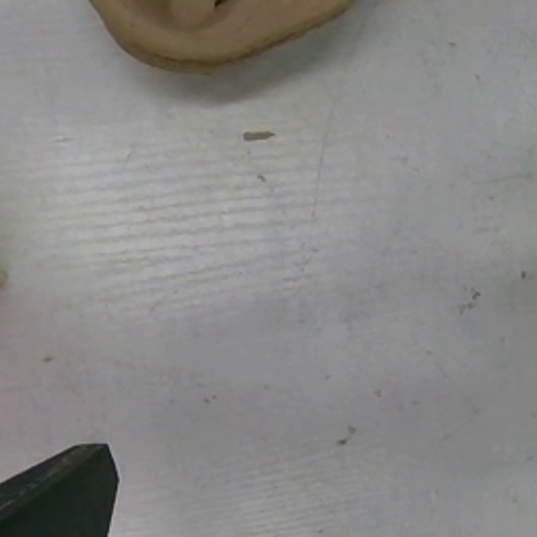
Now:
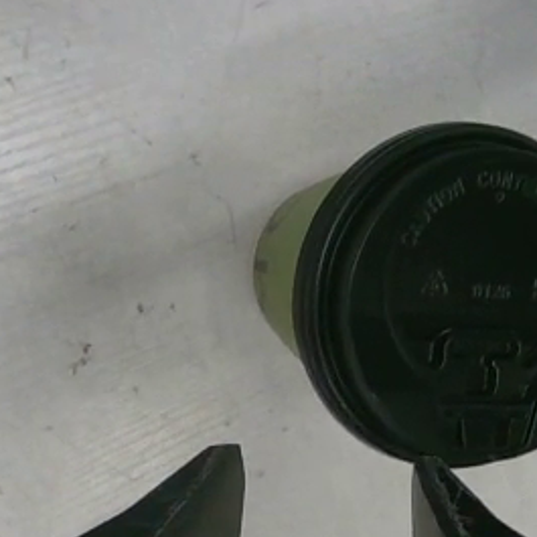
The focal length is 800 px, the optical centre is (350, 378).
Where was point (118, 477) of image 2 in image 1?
[469, 409]
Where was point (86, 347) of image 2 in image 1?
[475, 295]
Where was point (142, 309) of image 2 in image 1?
[525, 275]
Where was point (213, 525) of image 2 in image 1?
on the gripper
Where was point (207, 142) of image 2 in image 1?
out of view
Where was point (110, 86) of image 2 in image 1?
out of view
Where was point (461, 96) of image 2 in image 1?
out of view
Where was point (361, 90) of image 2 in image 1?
out of view
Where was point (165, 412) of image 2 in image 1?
[518, 365]
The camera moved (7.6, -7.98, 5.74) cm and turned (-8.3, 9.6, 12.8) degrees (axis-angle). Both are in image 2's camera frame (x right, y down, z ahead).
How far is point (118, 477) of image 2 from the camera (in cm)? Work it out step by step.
Match in image 1: (469, 409)
Lens distortion: small
With the camera's turn undone = (469, 409) rotated by (8.3, -9.6, -12.8) degrees = (326, 282)
Parallax in x = 326 - 118 = 208 px
Pixels from centre = 326 - 350 = -24 px
Depth = (focal length * move right - pixels from centre * move ahead) / parallax = (800 * 7.6 - (-24) * 5.74) / 208 = (6080 - (-137.76)) / 208 = 6217.76 / 208 = 29.9 cm
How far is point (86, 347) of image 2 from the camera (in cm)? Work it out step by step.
Match in image 1: (475, 295)
Lens distortion: small
With the camera's turn undone = (475, 295) rotated by (8.3, -9.6, -12.8) degrees = (307, 166)
Parallax in x = 307 - 86 = 221 px
Pixels from centre = 307 - 350 = -43 px
Depth = (focal length * move right - pixels from centre * move ahead) / parallax = (800 * 7.6 - (-43) * 5.74) / 221 = (6080 - (-246.82)) / 221 = 6326.82 / 221 = 28.6 cm
